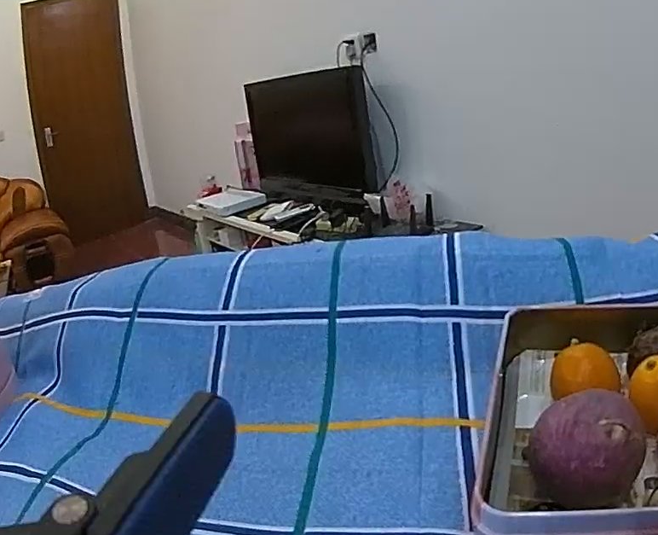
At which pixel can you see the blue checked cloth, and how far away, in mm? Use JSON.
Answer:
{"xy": [336, 346], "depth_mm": 323}

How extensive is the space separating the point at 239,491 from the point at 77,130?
172.78 inches

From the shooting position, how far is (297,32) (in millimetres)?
2055

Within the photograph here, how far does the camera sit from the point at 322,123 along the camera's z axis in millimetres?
1848

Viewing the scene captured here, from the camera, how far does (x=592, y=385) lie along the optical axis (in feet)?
0.70

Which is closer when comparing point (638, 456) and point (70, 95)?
point (638, 456)

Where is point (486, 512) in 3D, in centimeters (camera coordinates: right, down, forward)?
(4.7, 8.0, 15.1)

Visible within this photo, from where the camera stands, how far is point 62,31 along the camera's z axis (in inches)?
143.21

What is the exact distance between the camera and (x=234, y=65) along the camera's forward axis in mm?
2556

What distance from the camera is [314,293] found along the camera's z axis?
13.63 inches

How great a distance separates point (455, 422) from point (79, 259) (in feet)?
12.92

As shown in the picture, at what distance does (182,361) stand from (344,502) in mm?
163

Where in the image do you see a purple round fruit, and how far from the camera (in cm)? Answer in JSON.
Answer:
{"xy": [586, 444], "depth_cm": 16.7}

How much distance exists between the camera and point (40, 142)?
12.280 feet

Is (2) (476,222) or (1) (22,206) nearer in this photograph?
(2) (476,222)

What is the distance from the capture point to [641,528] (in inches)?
5.10

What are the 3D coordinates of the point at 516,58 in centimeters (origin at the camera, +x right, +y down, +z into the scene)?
(49.7, -58.2, 129.1)

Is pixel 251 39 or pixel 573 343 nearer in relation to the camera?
pixel 573 343

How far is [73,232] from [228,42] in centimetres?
238.1
